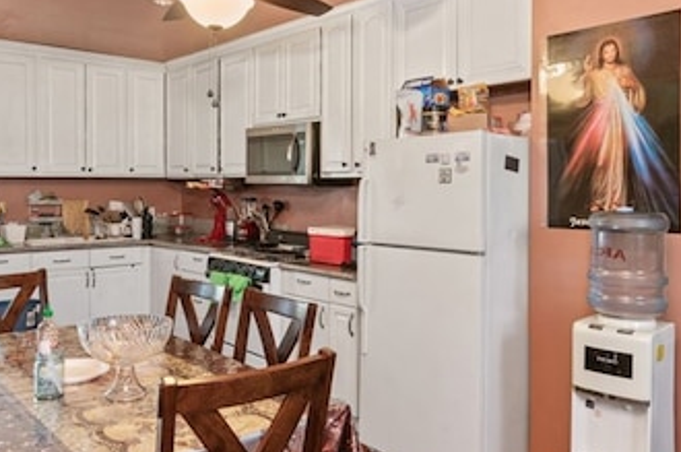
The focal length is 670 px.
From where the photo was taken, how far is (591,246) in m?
2.88

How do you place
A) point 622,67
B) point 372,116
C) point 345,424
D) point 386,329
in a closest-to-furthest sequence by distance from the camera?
point 345,424, point 622,67, point 386,329, point 372,116

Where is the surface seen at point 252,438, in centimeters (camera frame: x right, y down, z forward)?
(-22, 54, 164)

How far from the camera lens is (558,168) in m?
3.05

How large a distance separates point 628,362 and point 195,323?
5.48ft

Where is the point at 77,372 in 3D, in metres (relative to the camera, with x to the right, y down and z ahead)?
(-0.84, 0.47, 2.06)

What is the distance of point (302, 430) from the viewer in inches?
68.9

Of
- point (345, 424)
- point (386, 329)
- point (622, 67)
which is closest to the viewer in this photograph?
point (345, 424)

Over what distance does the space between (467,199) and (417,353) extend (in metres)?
0.79

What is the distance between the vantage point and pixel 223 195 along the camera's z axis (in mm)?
5566

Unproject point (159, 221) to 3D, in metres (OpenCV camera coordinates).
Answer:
(-1.67, -0.03, 6.07)

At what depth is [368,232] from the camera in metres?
3.42

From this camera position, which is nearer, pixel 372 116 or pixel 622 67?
pixel 622 67

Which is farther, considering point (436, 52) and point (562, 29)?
point (436, 52)

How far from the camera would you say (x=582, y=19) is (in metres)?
2.95

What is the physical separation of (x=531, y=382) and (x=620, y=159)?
1101 mm

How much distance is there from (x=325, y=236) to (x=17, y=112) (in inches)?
110

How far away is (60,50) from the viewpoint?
5257mm

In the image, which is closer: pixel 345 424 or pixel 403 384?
pixel 345 424

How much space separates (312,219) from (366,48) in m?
1.43

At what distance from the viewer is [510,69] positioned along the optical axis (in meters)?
3.26

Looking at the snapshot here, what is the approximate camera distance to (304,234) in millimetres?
4979

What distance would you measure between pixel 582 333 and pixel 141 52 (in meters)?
4.32
